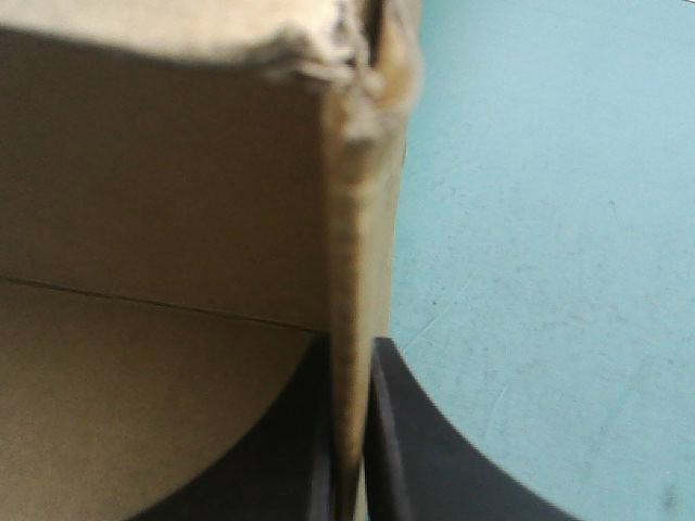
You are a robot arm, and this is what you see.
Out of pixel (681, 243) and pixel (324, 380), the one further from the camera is pixel (681, 243).
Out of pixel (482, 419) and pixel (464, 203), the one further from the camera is pixel (464, 203).
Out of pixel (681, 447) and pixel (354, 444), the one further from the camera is pixel (681, 447).
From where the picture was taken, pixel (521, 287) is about 10 inches away.
